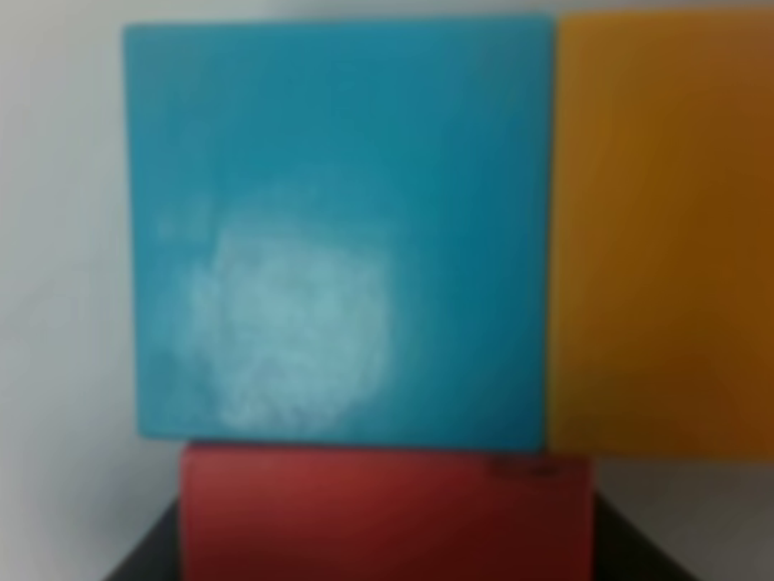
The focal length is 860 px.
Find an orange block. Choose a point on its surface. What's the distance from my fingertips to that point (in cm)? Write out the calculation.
Where the fingertips would meet: pixel (371, 524), depth: about 12.0 cm
Orange block: pixel (677, 233), depth: about 8.7 cm
Ahead = object depth - fingertip depth = 8.7 - 12.0 = -3.3 cm
Right of the fingertips: about 2.9 cm
Down from the fingertips: about -3.8 cm
Total distance = sqrt(ahead^2 + right^2 + down^2) = sqrt((-3.3)^2 + 2.9^2 + (-3.8)^2) = 5.8 cm
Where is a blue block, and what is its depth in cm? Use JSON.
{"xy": [337, 233], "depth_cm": 9.0}
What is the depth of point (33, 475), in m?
0.15
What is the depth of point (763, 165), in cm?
8.6
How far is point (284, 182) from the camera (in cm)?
8.9
